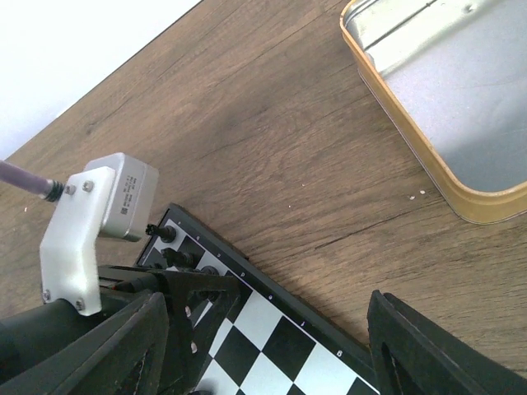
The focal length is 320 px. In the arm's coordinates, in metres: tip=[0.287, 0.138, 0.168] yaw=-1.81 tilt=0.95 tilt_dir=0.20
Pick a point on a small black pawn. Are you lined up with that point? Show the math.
Small black pawn: at (167, 232)
Where the gripper would land if lowered vertically: (383, 322)
Gap right in the picture ≈ -0.187 m
Gap up in the picture ≈ 0.082 m
Picture right, in the arm's axes = (cos(yaw), sin(yaw)) = (cos(-1.81), sin(-1.81)) = (-0.237, -0.972)
Picture up, in the arm's axes = (-sin(yaw), cos(yaw)) = (0.972, -0.237)
Move = gap right * picture right + gap up * picture up = -0.187 * (-0.237, -0.972) + 0.082 * (0.972, -0.237) = (0.124, 0.162) m
Goal = tip + move = (0.287, 0.138) + (0.124, 0.162) = (0.411, 0.300) m
Distance to move = sqrt(0.124^2 + 0.162^2) = 0.204 m
Lined up (within 0.02 m)? 0.204 >= 0.02, so no
